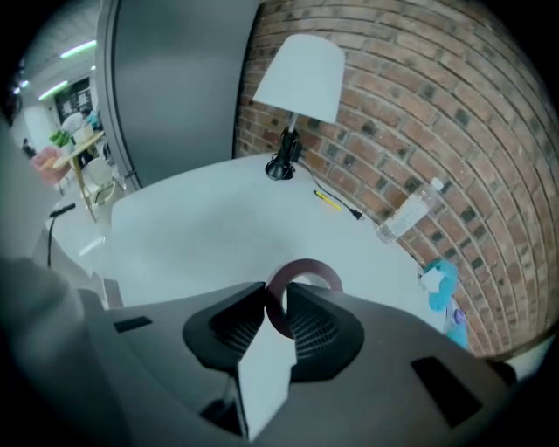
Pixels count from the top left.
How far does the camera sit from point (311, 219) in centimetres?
32.3
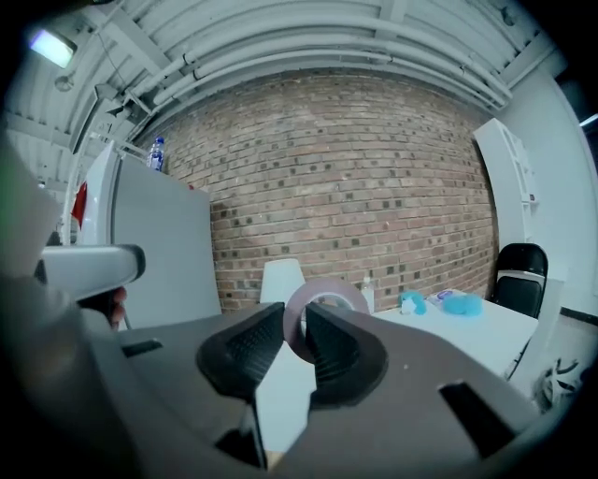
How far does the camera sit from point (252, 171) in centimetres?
75.2
